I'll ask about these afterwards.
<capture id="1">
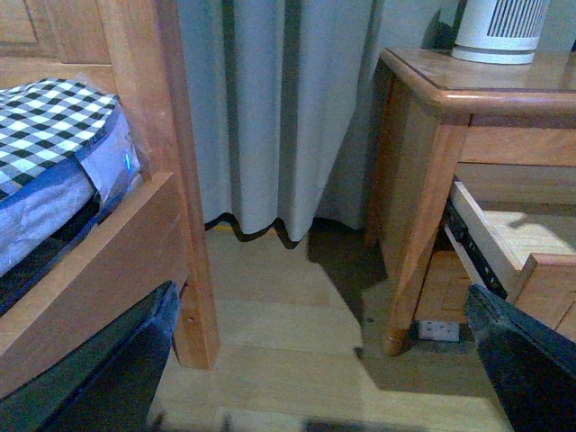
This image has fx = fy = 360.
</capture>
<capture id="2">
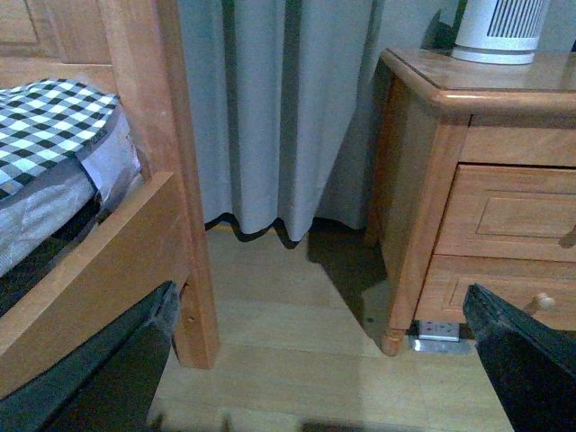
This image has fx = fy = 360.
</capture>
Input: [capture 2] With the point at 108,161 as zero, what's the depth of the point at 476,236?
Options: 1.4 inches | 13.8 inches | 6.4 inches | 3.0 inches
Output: 6.4 inches
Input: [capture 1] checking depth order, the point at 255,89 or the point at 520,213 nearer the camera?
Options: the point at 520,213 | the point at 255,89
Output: the point at 520,213
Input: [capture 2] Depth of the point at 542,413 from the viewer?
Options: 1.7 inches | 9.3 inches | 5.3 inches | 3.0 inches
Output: 3.0 inches
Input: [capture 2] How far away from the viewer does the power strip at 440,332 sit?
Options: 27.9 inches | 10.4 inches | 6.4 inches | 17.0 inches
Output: 27.9 inches
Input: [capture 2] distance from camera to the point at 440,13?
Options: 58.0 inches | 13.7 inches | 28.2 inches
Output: 28.2 inches
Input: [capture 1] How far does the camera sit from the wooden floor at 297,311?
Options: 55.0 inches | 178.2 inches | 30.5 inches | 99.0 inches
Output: 30.5 inches
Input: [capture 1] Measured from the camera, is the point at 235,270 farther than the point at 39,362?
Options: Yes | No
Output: Yes
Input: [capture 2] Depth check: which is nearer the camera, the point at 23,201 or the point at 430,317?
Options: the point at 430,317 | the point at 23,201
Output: the point at 23,201
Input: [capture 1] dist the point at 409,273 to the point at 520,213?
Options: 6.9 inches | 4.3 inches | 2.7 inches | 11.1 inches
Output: 6.9 inches
